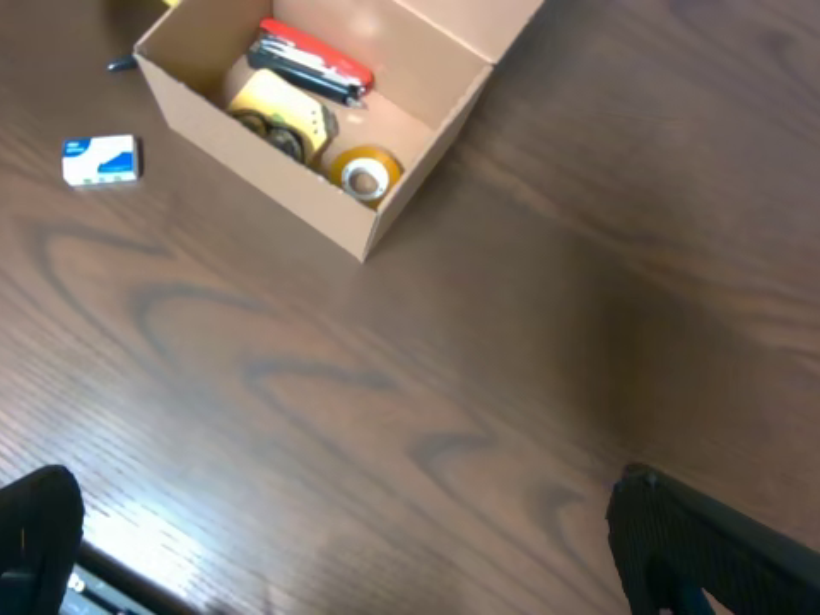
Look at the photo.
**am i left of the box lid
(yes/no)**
yes

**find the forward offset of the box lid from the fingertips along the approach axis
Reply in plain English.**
340 millimetres.

